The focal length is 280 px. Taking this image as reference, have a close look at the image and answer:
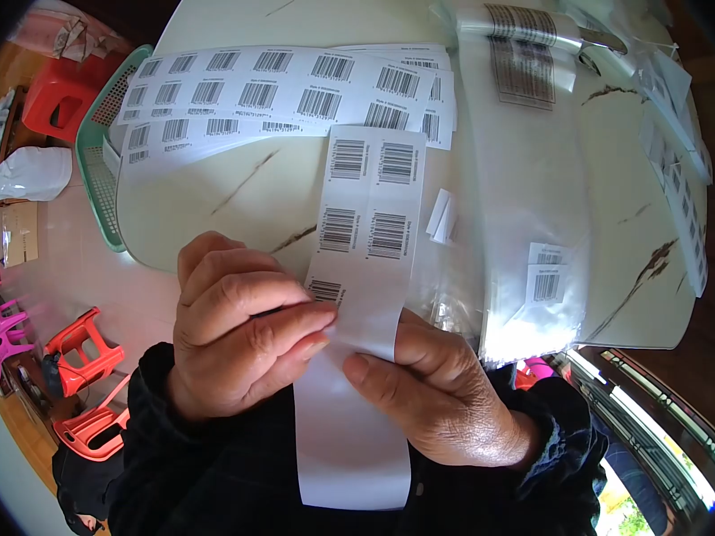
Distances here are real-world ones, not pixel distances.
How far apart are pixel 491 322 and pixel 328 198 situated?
0.438ft

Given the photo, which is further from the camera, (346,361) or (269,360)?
(346,361)

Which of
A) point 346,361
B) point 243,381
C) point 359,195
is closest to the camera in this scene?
point 243,381

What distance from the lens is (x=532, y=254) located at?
0.521 ft

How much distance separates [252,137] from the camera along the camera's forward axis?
0.163m

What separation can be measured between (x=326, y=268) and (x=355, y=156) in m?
0.072

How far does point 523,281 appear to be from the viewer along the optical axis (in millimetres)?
161

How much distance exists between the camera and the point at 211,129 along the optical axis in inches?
6.26

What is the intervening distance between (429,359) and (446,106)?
0.159 metres

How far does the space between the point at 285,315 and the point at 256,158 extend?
11.3 cm

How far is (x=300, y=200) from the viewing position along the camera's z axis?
17.6cm

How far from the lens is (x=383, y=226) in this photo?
16.0cm

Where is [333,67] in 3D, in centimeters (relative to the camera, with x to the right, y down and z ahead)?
(-1.7, -13.7, 15.0)

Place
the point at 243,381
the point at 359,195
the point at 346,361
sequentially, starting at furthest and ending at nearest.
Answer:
the point at 359,195 → the point at 346,361 → the point at 243,381

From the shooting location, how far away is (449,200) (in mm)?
171

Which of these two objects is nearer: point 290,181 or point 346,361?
point 346,361

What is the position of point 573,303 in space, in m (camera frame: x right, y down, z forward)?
(0.174, 0.028, 0.170)

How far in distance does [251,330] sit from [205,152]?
0.138 meters

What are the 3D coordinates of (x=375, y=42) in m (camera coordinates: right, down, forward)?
(0.013, -0.162, 0.148)

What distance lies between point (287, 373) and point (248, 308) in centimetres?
3.9

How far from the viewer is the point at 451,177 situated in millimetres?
168

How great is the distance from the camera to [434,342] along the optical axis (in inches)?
5.05

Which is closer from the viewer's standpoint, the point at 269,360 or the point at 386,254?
the point at 269,360
